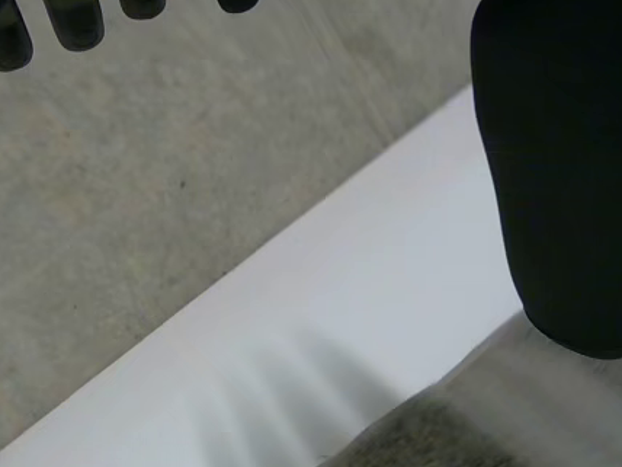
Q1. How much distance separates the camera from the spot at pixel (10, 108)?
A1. Its depth is about 491 mm.

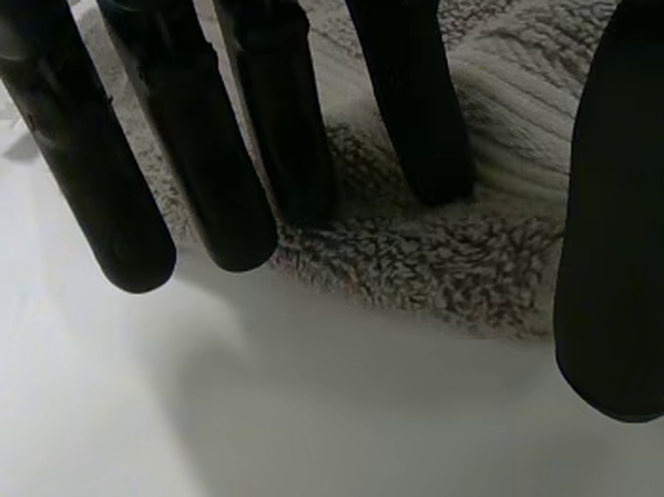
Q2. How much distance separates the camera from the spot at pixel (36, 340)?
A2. Its depth is about 253 mm.

